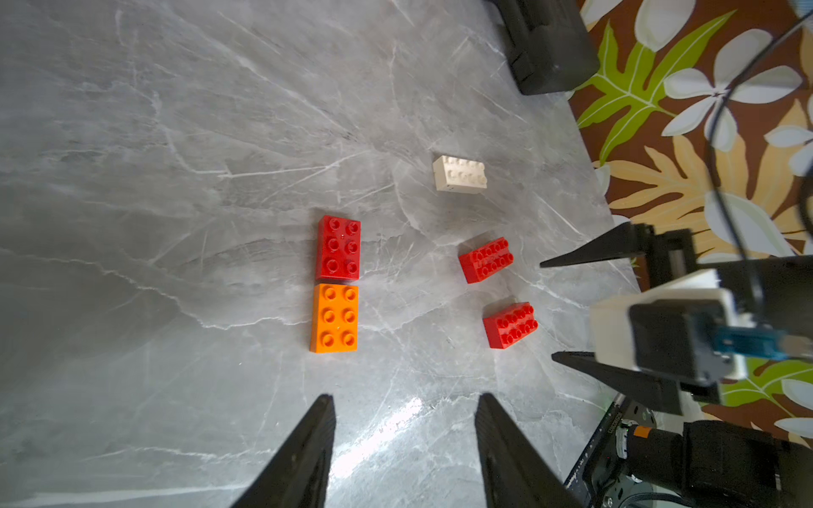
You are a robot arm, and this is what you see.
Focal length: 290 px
**Width across the orange lego brick at pixel (334, 334), please. I need it in inches. Just the number.**
1.3

**Tell which is farther away: the white brick at pixel (458, 173) or the orange lego brick at pixel (334, 334).**
white brick

